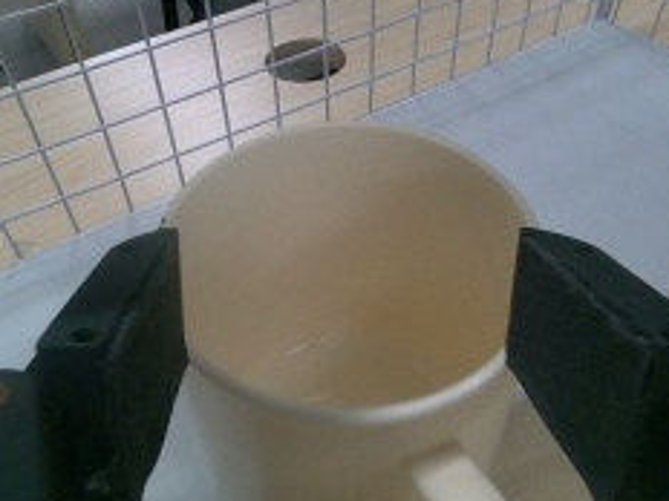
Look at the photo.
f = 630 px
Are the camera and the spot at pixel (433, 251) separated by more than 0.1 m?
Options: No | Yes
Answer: Yes
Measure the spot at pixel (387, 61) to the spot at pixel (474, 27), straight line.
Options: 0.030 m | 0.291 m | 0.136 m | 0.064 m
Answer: 0.064 m
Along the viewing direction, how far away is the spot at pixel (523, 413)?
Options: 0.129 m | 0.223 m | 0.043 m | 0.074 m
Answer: 0.223 m
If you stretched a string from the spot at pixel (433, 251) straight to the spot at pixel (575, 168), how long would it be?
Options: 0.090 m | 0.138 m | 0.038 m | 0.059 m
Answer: 0.138 m
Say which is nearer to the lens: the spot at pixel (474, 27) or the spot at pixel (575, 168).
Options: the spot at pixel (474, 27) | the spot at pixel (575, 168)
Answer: the spot at pixel (575, 168)
